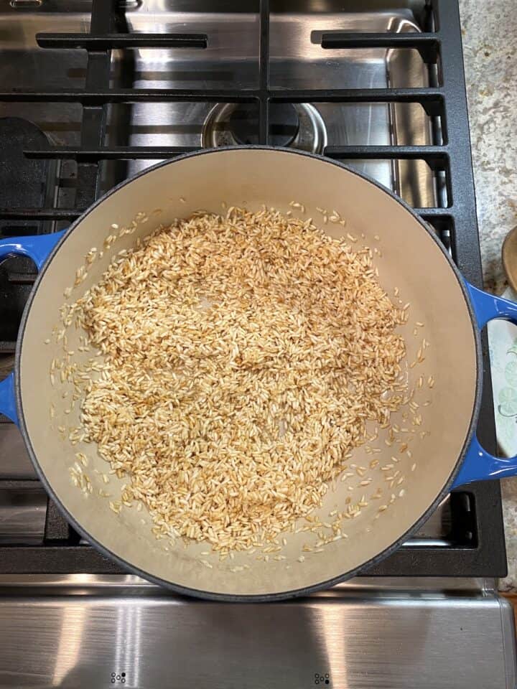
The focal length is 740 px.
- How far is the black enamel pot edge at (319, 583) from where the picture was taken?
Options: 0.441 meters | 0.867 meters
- 0.441 meters
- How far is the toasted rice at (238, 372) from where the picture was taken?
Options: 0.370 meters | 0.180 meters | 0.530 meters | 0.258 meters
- 0.530 meters
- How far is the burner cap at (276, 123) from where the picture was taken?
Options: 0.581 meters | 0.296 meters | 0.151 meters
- 0.581 meters
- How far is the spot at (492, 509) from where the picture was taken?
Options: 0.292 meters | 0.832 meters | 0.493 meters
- 0.493 meters
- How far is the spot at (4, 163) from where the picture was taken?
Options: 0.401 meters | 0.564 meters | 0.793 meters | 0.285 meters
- 0.564 meters
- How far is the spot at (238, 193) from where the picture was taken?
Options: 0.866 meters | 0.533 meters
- 0.533 meters
